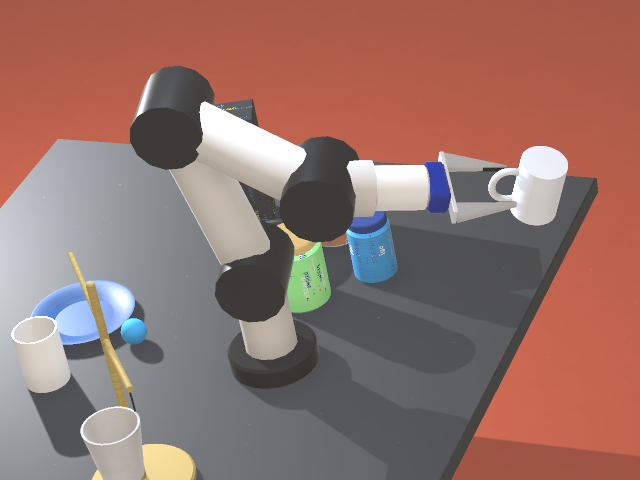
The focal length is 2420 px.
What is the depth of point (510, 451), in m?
4.333
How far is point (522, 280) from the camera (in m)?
3.650
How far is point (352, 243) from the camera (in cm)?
367.4
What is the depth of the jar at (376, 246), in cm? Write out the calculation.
Physical span ~ 6.5 cm
Opposite edges: (350, 252), (392, 244)
Span in the image = sqrt((392 - 350)**2 + (252 - 244)**2) = 43 px
Depth = focal length * physical span / span in the image = 2420 * 6.5 / 43 = 365.8 cm
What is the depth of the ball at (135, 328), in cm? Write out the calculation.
Physical span ~ 3.9 cm
Opposite edges: (124, 340), (142, 322)
Span in the image = sqrt((142 - 124)**2 + (340 - 322)**2) = 25 px
Depth = focal length * physical span / span in the image = 2420 * 3.9 / 25 = 377.5 cm
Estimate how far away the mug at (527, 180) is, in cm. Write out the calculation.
Physical span ~ 10.4 cm
Opposite edges: (517, 218), (536, 146)
Span in the image = sqrt((536 - 517)**2 + (218 - 146)**2) = 74 px
Depth = focal length * physical span / span in the image = 2420 * 10.4 / 74 = 340.1 cm
